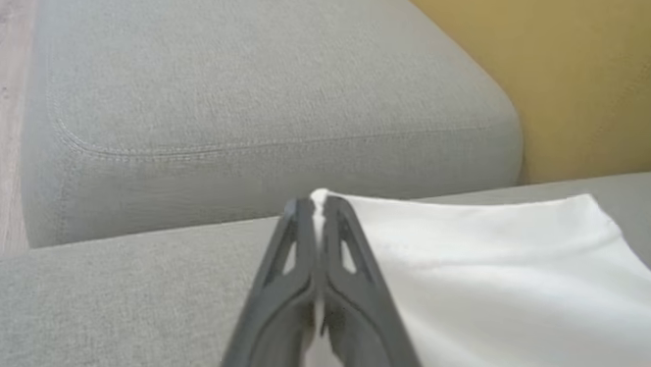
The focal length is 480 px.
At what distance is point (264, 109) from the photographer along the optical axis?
46.1 centimetres

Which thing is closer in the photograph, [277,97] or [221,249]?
[221,249]

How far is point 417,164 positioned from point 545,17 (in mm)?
279

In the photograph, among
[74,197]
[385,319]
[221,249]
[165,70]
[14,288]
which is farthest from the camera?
[165,70]

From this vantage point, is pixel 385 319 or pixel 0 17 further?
pixel 0 17

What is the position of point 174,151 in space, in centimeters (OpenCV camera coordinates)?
(-13.3, -2.8, 41.6)

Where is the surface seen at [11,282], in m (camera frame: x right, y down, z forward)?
(-0.180, 0.056, 0.268)

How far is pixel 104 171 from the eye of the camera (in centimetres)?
40.1

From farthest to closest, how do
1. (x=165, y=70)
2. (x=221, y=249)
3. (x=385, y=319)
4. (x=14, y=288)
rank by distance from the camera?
1. (x=165, y=70)
2. (x=221, y=249)
3. (x=14, y=288)
4. (x=385, y=319)

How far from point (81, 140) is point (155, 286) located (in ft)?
0.649

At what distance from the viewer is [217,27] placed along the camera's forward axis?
53.2 centimetres

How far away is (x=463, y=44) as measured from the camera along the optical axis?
2.443ft

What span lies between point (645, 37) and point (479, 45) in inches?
9.44

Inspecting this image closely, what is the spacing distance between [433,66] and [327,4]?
0.168 meters

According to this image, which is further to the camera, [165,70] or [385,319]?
[165,70]

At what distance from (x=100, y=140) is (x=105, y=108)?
36 mm

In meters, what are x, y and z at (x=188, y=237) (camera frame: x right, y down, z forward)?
(-0.092, 0.037, 0.322)

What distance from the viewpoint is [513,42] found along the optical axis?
2.156ft

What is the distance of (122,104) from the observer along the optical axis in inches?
16.79

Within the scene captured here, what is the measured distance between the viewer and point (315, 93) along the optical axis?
1.616 feet

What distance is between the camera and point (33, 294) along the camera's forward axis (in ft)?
0.849

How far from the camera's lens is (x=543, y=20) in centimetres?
61.2

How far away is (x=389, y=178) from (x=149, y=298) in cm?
30.5
